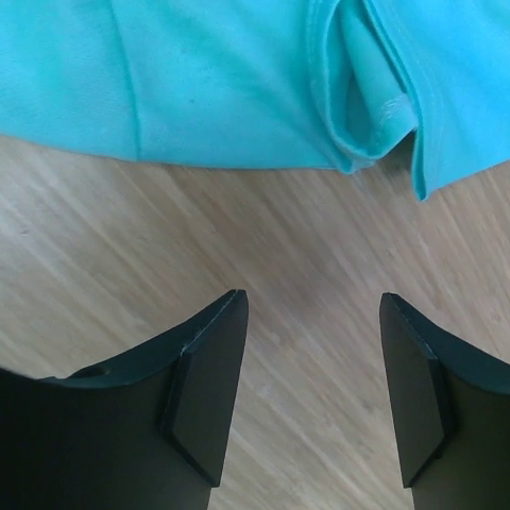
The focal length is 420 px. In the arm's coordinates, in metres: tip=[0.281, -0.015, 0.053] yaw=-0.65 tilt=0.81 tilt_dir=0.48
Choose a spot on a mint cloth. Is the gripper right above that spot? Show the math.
Mint cloth: pixel (230, 84)
Spot straight below the gripper: (273, 280)
Offset right in the picture ≈ -0.019 m
Offset up in the picture ≈ 0.081 m
Picture right, in the arm's axes = (cos(yaw), sin(yaw)) = (cos(-0.65), sin(-0.65)) = (0.796, -0.605)
Picture up, in the arm's axes = (-sin(yaw), cos(yaw)) = (0.605, 0.796)
Move = offset right × picture right + offset up × picture up = -0.019 × (0.796, -0.605) + 0.081 × (0.605, 0.796) = (0.034, 0.076) m
Target = tip + move = (0.281, -0.015) + (0.034, 0.076) = (0.315, 0.061) m
Distance to move = √(0.034² + 0.076²) = 0.083 m
Lined up (within 0.02 m)? 0.083 ≥ 0.02, so no
